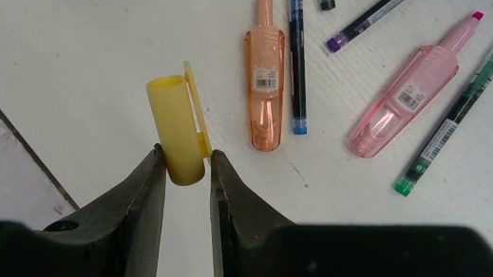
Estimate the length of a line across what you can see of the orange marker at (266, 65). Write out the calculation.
Physical size ~ 2.4 cm
Edges: (247, 65), (283, 65)
Apparent size = 283 - 247 = 36 px
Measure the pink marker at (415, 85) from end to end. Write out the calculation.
Physical size ~ 11.8 cm
Edges: (353, 153), (482, 13)
Apparent size = sqrt((482 - 353)**2 + (153 - 13)**2) = 190 px
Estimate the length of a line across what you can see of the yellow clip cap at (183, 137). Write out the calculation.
Physical size ~ 4.1 cm
Edges: (168, 76), (195, 182)
Apparent size = sqrt((195 - 168)**2 + (182 - 76)**2) = 109 px
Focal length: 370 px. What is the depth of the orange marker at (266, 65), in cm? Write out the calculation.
Distance from the camera = focal length * physical size / apparent size = 370 * 2.4 / 36 = 24.7 cm
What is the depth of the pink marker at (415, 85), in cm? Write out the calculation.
Distance from the camera = focal length * physical size / apparent size = 370 * 11.8 / 190 = 23.0 cm
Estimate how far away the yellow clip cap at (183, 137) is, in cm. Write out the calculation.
Distance from the camera = focal length * physical size / apparent size = 370 * 4.1 / 109 = 13.9 cm
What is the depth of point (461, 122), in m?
0.247
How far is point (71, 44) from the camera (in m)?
0.287
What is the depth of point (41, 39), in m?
0.290
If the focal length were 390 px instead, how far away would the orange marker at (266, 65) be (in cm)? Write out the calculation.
Distance from the camera = focal length * physical size / apparent size = 390 * 2.4 / 36 = 26.0 cm
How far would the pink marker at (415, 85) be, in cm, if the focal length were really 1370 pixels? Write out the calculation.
Distance from the camera = focal length * physical size / apparent size = 1370 * 11.8 / 190 = 85.1 cm
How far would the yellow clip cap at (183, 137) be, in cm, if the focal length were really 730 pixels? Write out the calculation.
Distance from the camera = focal length * physical size / apparent size = 730 * 4.1 / 109 = 27.5 cm
